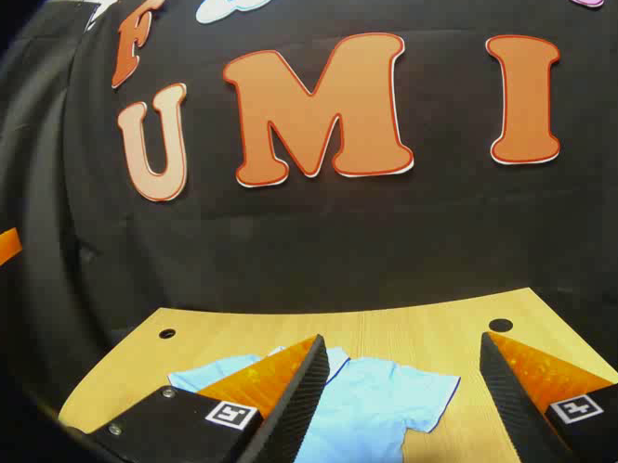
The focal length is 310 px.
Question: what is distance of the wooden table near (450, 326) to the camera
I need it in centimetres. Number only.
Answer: 52.8

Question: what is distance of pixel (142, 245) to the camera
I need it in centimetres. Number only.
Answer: 76.2

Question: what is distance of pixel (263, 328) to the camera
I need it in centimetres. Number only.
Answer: 69.0

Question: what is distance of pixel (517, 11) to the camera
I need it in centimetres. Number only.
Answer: 32.5

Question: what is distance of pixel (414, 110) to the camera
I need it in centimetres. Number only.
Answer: 46.9

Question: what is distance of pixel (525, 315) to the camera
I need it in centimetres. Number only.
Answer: 46.8

